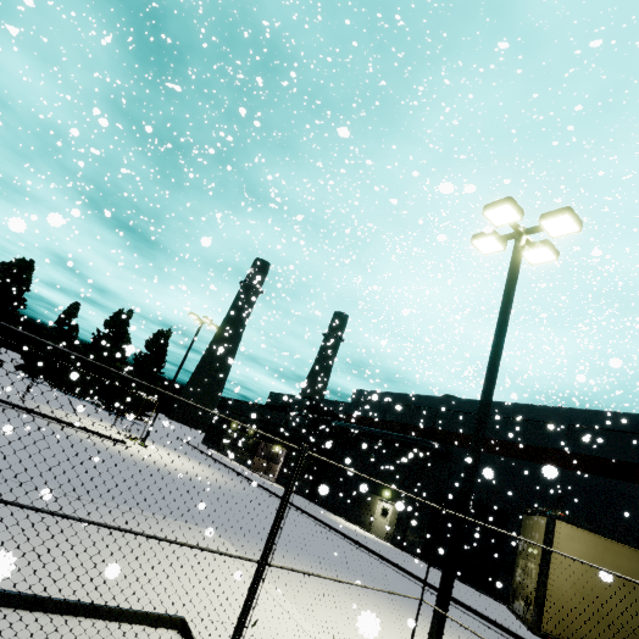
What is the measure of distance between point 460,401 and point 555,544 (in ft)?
63.1

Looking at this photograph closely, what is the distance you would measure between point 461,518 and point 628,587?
532 cm

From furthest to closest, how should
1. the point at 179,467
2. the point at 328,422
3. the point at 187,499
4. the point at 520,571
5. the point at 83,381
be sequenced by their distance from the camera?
the point at 83,381 > the point at 328,422 > the point at 179,467 > the point at 187,499 > the point at 520,571

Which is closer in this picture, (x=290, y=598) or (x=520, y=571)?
(x=290, y=598)

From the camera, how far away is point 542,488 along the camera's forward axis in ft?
72.6

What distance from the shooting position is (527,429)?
24.5 meters

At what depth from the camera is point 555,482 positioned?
71.5 feet

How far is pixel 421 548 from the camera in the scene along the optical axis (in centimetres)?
2579

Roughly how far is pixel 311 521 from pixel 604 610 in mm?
17458

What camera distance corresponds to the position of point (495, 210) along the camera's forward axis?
9582mm

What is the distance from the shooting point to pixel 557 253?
10.4 metres

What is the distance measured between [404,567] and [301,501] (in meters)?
13.4

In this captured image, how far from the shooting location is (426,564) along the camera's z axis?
24.8m

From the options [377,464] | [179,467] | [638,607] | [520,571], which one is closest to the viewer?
[638,607]

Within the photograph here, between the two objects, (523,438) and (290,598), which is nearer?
(290,598)

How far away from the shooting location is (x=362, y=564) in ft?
56.4

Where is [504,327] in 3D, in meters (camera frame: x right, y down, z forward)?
(4.18, 0.21, 9.10)

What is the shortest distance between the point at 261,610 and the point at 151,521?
4216 millimetres

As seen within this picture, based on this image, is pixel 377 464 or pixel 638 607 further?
pixel 377 464

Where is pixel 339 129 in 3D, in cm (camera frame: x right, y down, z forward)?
(27, -270, 564)

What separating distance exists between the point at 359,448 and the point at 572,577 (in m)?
25.5

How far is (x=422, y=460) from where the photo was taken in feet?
94.3

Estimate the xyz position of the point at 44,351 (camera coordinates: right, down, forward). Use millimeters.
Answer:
(-35633, 4308, 48758)
